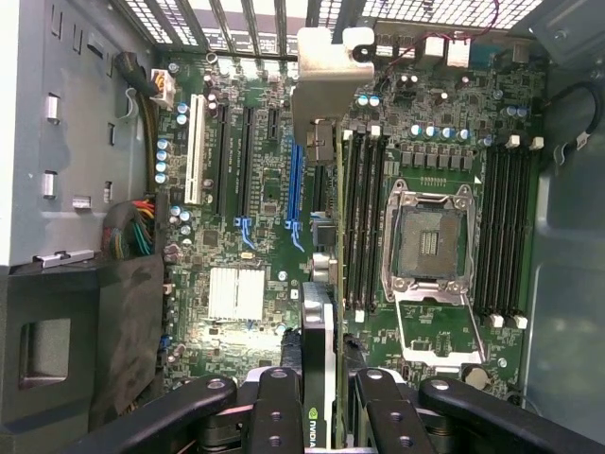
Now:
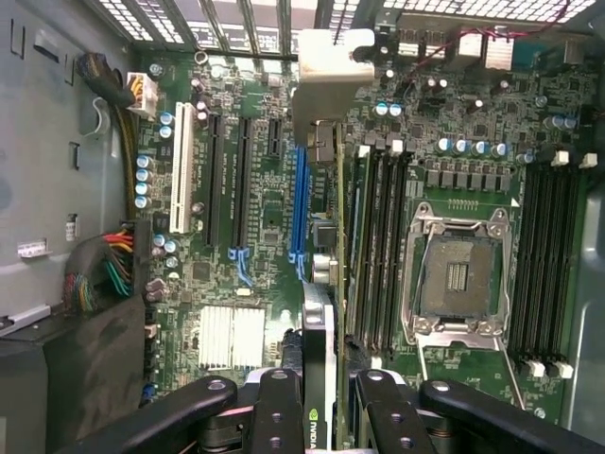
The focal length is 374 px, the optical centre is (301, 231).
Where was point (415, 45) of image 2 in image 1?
[390, 47]
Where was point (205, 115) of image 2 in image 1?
[215, 105]
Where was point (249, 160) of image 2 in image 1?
[251, 143]
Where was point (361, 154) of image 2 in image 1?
[345, 137]
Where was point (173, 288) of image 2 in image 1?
[186, 253]
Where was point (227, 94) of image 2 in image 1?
[233, 88]
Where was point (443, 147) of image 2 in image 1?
[415, 132]
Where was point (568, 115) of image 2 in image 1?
[521, 106]
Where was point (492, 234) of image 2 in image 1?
[457, 206]
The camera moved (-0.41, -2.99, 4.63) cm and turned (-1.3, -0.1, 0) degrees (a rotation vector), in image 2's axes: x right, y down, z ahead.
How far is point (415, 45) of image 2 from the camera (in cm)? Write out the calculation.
In image 1: (390, 47)
Lens distortion: small
Without the rotation = (390, 47) rotated by (1.3, 0.1, 0) degrees = (392, 36)
Disparity in x = 392 - 415 = -23 px
Pixels from centre = 392 - 301 = 91 px
Depth = (focal length * move right - pixels from centre * move ahead) / disparity = (374 * (-0.41) - 91 * 4.63) / (-23) = (-153.34 - 421.33) / (-23) = -574.67 / (-23) = 25.0 cm
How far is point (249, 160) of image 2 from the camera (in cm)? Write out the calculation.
In image 1: (251, 143)
Lens distortion: small
Without the rotation = (251, 143) rotated by (1.3, 0.1, 0) degrees = (251, 134)
Disparity in y = 134 - 160 = -26 px
Pixels from centre = 134 - 231 = -97 px
Depth = (focal length * move down - pixels from centre * move ahead) / disparity = (374 * (-2.99) - (-97) * 4.63) / (-26) = (-1118.26 - (-449.11)) / (-26) = -669.15 / (-26) = 25.7 cm
